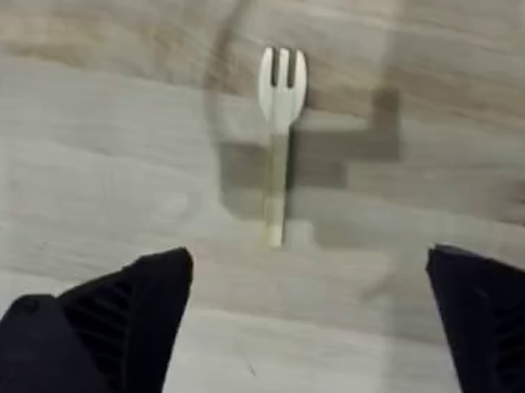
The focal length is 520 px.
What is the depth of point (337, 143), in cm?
28.8
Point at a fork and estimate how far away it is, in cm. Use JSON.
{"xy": [282, 67], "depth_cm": 26.9}
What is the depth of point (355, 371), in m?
0.350
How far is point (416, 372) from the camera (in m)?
0.348
